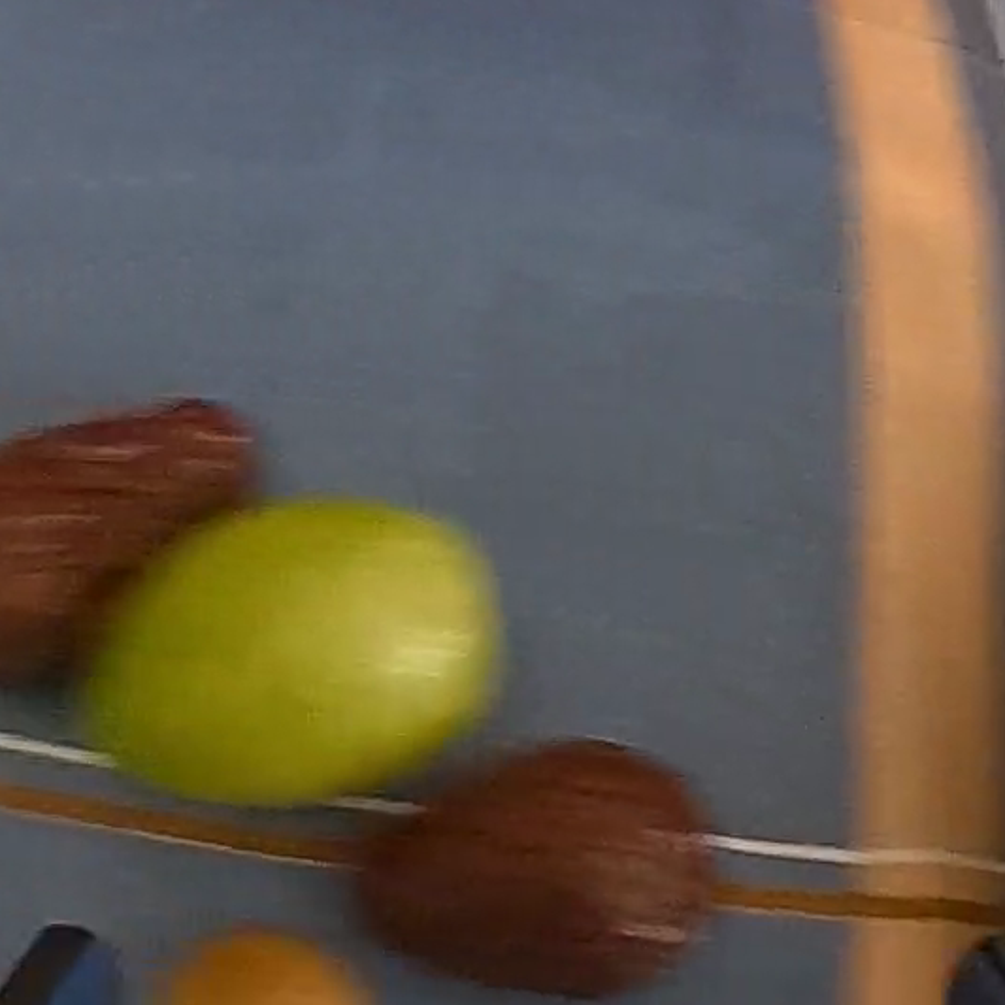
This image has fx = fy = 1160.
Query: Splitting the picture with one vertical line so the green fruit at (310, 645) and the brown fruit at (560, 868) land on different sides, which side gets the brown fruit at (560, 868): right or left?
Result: Right.
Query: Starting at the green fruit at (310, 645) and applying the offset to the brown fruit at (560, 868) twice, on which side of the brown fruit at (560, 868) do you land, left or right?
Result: Right.
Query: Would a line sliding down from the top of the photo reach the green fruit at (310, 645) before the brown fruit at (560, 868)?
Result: Yes.
